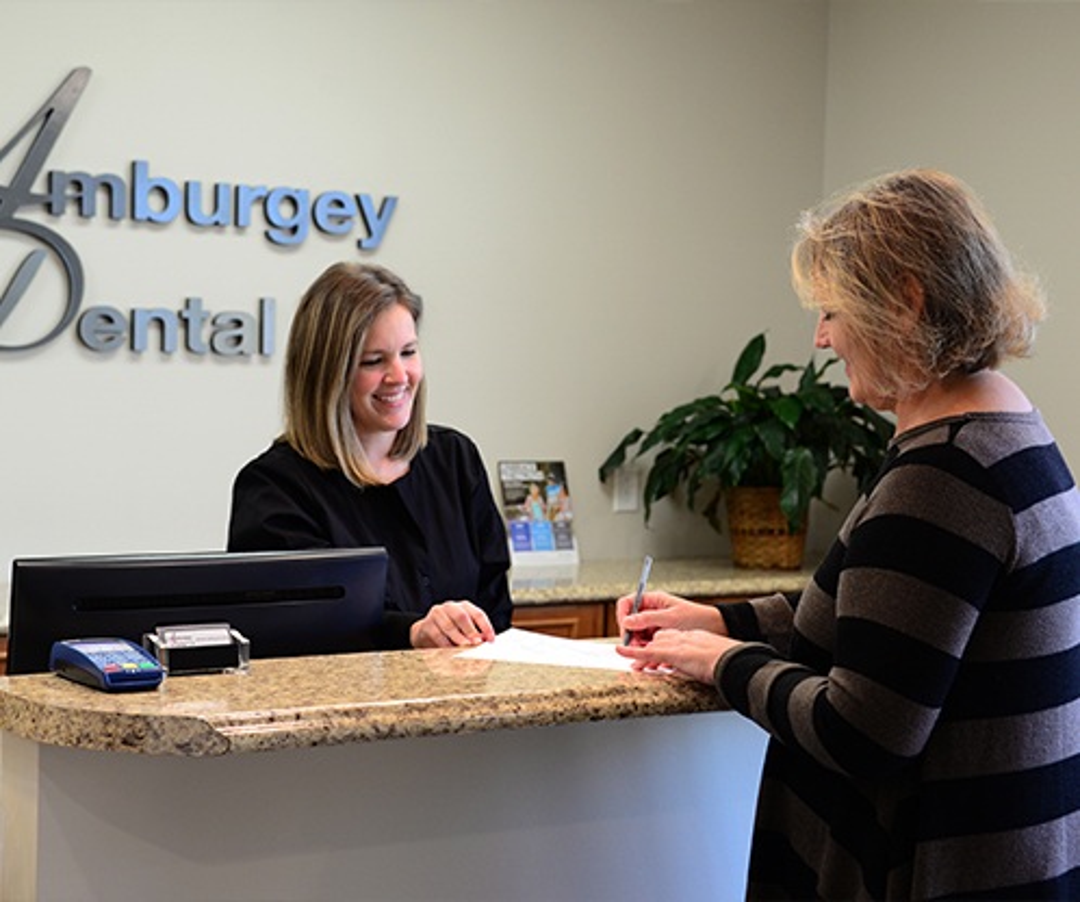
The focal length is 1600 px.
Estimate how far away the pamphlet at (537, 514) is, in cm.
453.1
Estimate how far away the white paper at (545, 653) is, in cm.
197.9
